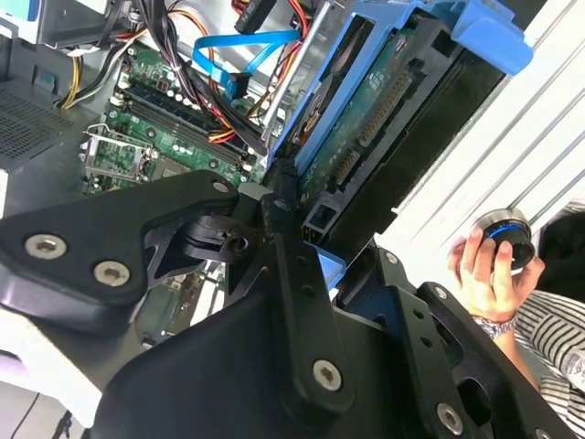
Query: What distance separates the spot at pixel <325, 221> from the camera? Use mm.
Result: 121 millimeters
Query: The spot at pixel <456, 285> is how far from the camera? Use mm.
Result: 496 millimeters
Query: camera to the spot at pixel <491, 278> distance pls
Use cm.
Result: 44.4 centimeters
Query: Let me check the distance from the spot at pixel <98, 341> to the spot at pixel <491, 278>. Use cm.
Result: 47.6 centimeters
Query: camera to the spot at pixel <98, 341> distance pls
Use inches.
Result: 2.5 inches
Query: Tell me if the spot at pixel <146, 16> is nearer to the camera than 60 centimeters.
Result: Yes
